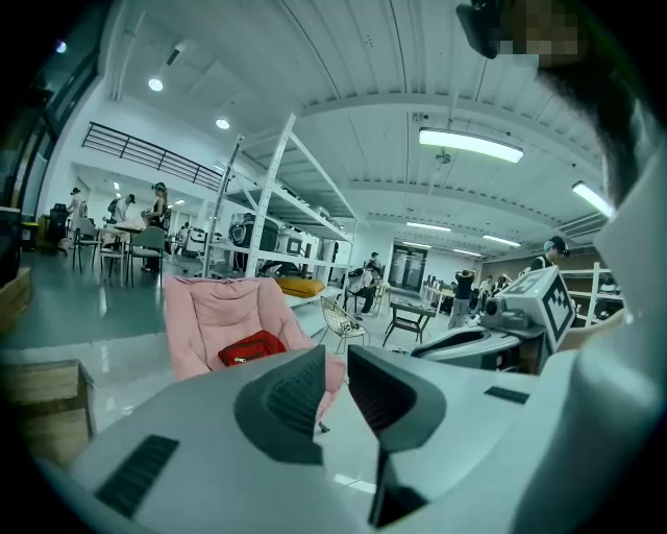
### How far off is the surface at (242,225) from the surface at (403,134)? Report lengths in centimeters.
About 219.4 cm.

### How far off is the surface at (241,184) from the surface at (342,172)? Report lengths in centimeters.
About 249.1 cm.

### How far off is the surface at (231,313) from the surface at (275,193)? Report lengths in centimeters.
About 72.9 cm.

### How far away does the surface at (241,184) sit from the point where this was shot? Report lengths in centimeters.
About 91.3 cm.

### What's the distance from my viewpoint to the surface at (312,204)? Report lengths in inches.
About 84.3 in.

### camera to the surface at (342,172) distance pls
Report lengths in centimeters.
About 286.0 cm.

